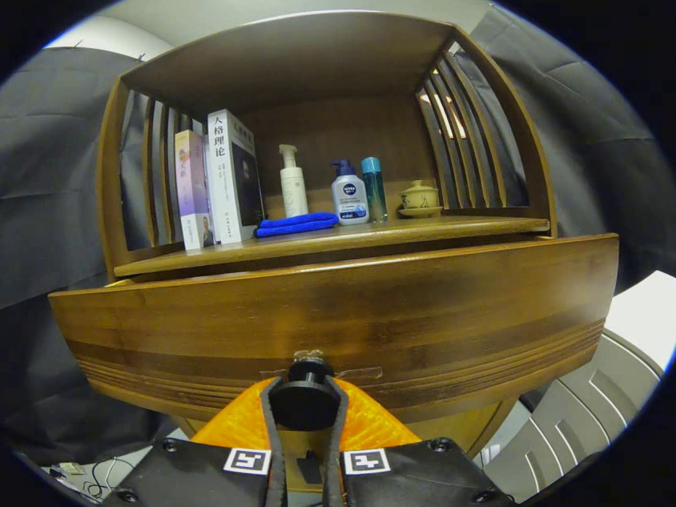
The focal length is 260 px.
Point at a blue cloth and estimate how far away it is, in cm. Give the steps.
Location: (315, 220)
Opposite edges: (256, 230), (336, 218)
Apparent size = √((336 − 256)² + (230 − 218)²) = 81 px
True size ≈ 13.2 cm
Distance = focal length × true size ÷ apparent size = 260 × 13.2 ÷ 81 = 42.4 cm
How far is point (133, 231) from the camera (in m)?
0.733
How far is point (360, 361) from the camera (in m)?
0.152
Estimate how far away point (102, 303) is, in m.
0.177
